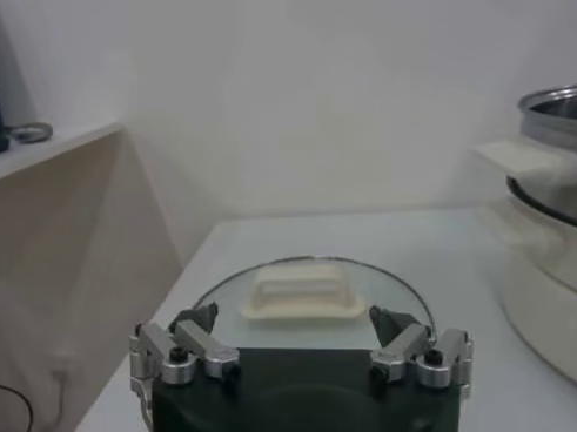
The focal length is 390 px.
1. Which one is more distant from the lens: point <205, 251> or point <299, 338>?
point <205, 251>
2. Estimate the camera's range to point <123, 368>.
40.4 centimetres
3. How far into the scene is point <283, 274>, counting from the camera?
40.5 centimetres
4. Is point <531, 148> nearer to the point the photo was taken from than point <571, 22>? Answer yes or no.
yes
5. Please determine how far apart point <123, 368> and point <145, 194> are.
40.7 centimetres
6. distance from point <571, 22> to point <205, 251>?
63.3 centimetres
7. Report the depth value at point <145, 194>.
74.1 centimetres
